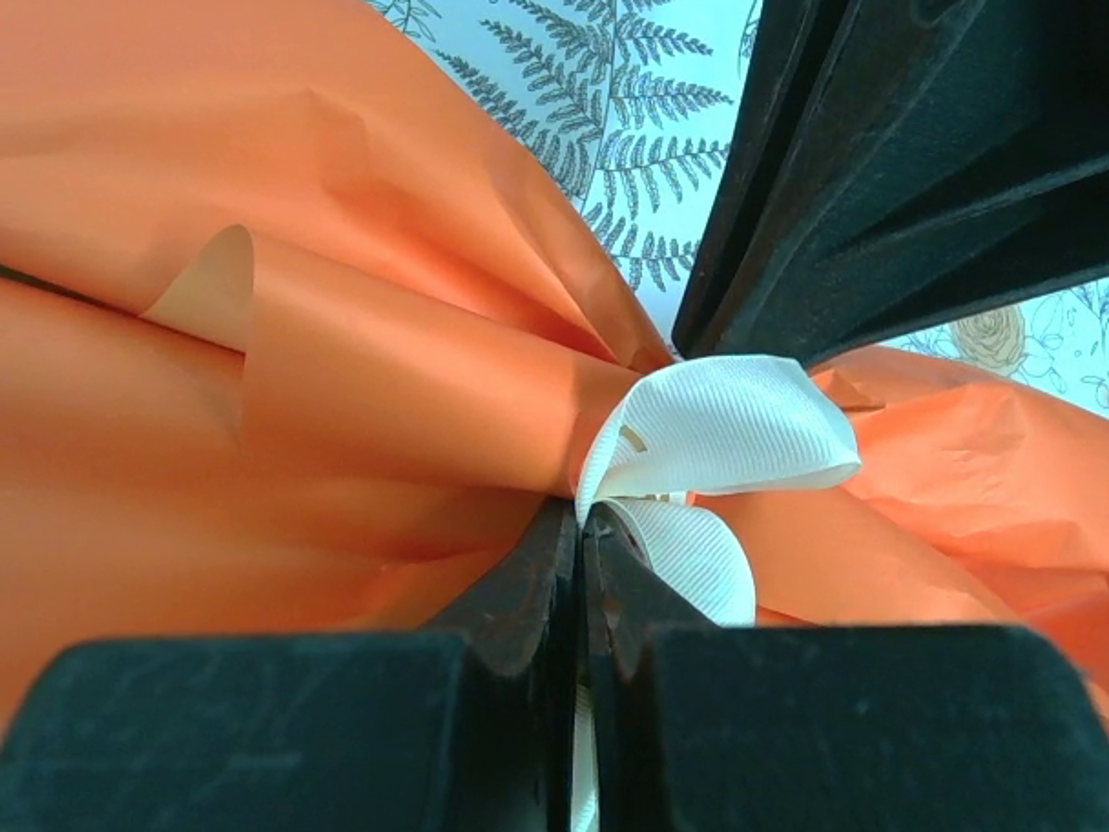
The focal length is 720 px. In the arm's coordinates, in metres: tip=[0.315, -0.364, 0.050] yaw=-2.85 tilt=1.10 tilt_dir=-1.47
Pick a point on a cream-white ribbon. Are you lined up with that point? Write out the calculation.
Cream-white ribbon: at (726, 431)
Spot straight below the gripper: (579, 512)
Offset right in the picture ≈ 0.012 m
Offset up in the picture ≈ 0.011 m
Picture right, in the arm's axes = (cos(yaw), sin(yaw)) = (cos(-2.85), sin(-2.85)) = (-0.958, -0.287)
Picture up, in the arm's axes = (-sin(yaw), cos(yaw)) = (0.287, -0.958)
Move = offset right × picture right + offset up × picture up = 0.012 × (-0.958, -0.287) + 0.011 × (0.287, -0.958) = (-0.008, -0.014) m
Goal = tip + move = (0.315, -0.364) + (-0.008, -0.014) = (0.307, -0.378) m
Length of the move = √((-0.008)² + (-0.014)²) = 0.016 m
Lined up (within 0.02 m)? 0.016 < 0.02, so yes
